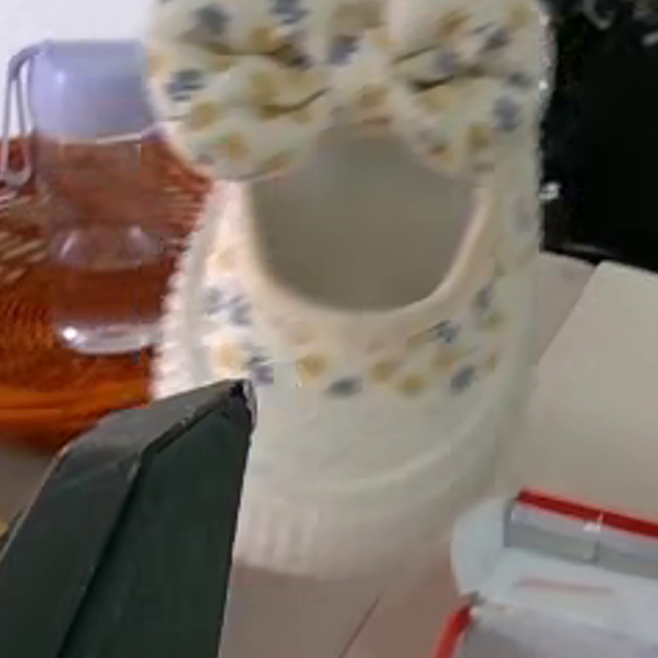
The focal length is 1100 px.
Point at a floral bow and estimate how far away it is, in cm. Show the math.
Location: (269, 59)
Endpoints: (150, 56), (546, 56)
Span in the image = 546 - 150 = 396 px
Actual span: about 7.0 cm
Depth = focal length * actual span / span in the image = 1100 * 7.0 / 396 = 19.4 cm
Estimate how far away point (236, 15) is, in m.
0.186
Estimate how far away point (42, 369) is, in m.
0.528
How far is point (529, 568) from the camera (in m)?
0.359
